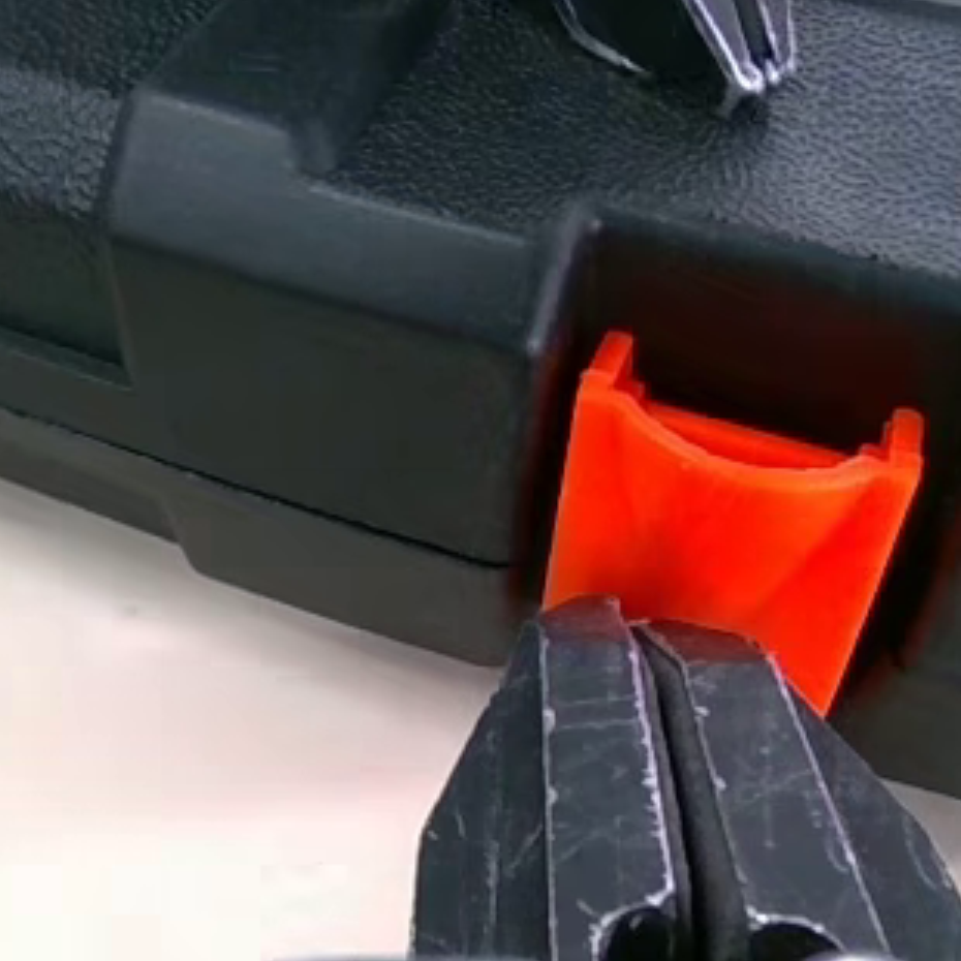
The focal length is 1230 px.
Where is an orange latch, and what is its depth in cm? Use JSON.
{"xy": [739, 531], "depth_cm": 8.9}
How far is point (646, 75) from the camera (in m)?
0.104
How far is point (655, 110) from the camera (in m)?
0.101
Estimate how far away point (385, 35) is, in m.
0.102
